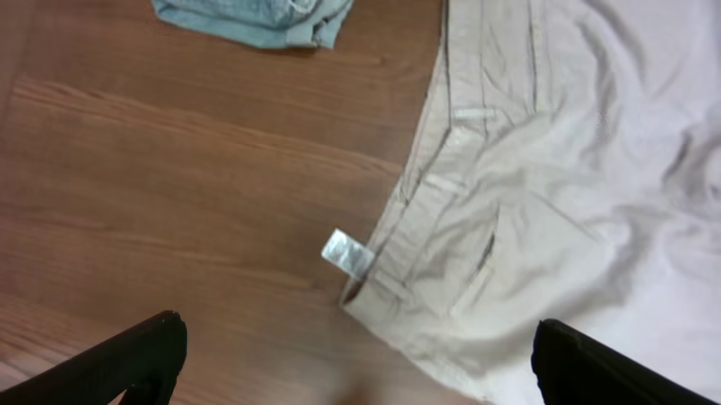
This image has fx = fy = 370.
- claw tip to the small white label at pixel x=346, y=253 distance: 13.4 inches
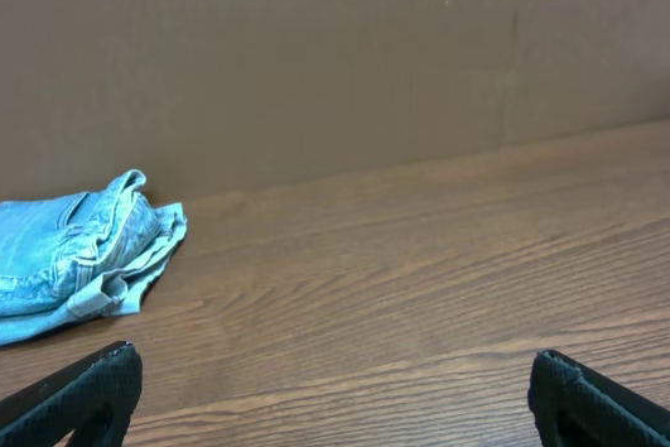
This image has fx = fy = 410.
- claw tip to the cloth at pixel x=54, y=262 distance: 16.8 inches
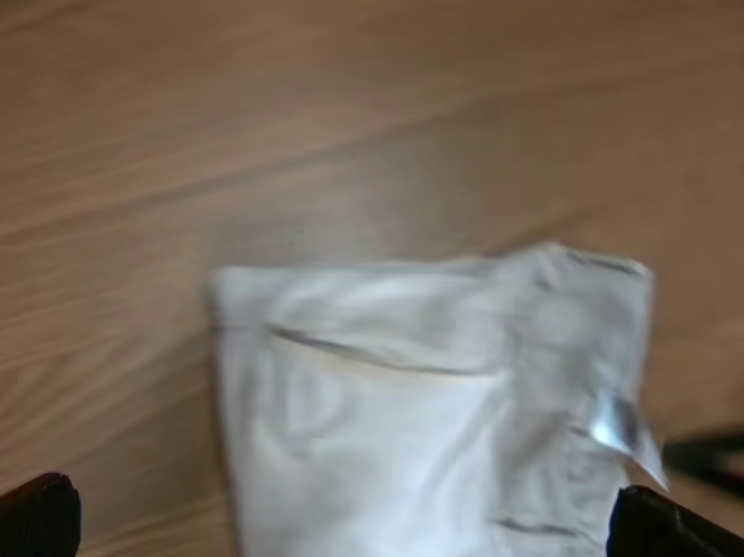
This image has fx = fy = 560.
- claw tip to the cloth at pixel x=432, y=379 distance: 9.8 inches
